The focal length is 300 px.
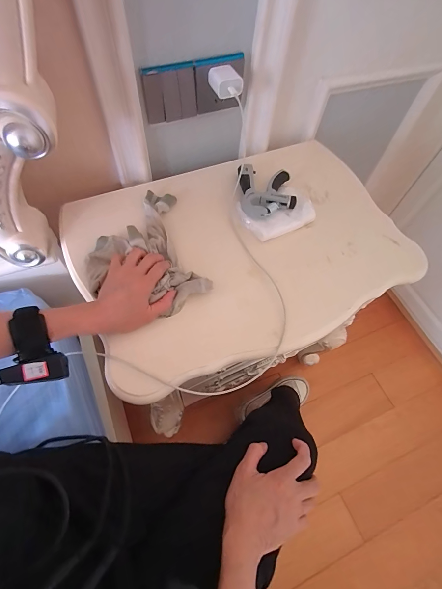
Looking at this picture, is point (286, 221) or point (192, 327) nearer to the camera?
point (192, 327)

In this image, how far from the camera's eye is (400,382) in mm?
1067

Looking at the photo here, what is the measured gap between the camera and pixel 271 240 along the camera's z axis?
51.2 cm

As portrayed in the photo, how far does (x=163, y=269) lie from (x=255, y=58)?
39.3 cm

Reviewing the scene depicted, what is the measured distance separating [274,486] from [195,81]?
602mm

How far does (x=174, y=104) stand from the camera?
20.00 inches

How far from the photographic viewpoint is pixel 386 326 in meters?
1.159

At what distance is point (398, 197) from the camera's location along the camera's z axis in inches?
38.11

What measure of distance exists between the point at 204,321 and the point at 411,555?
3.130ft

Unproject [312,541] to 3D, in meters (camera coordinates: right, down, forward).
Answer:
(0.253, 0.688, 0.825)

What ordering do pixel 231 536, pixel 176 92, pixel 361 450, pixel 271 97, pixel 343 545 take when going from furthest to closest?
pixel 361 450
pixel 343 545
pixel 271 97
pixel 176 92
pixel 231 536

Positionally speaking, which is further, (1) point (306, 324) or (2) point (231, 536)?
(1) point (306, 324)

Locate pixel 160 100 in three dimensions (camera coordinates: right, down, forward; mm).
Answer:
(-102, -326, 499)

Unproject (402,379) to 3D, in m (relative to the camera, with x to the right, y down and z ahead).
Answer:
(0.657, 0.307, 1.074)

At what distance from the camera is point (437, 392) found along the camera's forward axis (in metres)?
1.054

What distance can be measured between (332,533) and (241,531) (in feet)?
2.414

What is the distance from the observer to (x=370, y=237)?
539mm

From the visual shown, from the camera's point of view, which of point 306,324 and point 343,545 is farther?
point 343,545

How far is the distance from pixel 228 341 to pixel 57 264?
36.0cm

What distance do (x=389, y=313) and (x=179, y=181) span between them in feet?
3.287

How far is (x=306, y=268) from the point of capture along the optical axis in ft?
1.640

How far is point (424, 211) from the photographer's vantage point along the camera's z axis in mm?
946

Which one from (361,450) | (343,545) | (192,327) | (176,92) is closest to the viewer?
(192,327)
